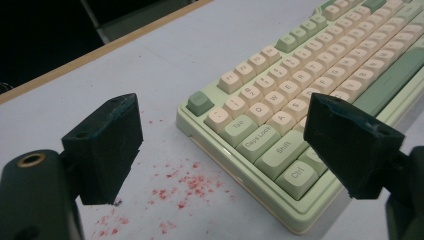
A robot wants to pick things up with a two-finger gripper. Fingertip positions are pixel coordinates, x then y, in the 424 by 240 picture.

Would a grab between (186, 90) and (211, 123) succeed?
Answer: No

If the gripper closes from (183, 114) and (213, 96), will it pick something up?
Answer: Yes

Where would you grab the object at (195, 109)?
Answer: [[182, 117], [214, 93]]

